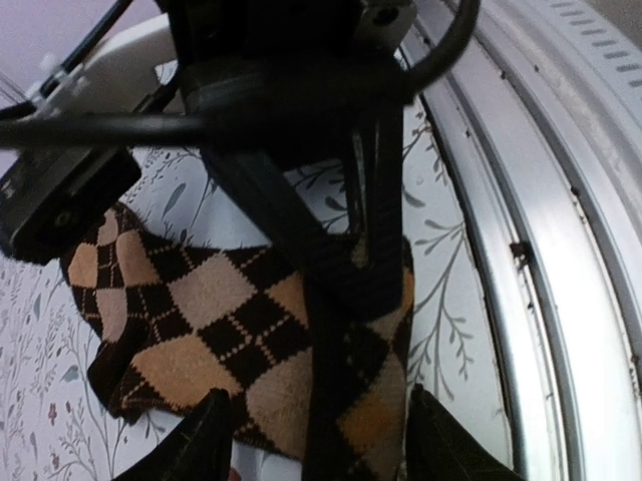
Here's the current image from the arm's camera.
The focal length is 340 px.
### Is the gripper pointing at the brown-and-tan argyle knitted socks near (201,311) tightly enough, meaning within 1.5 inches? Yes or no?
No

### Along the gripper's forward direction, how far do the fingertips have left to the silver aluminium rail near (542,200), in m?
0.039

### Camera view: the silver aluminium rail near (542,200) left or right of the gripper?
right

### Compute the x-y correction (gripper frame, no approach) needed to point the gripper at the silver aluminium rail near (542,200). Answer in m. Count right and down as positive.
[0.081, -0.053]

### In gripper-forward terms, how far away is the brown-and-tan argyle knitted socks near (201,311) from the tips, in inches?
2.0

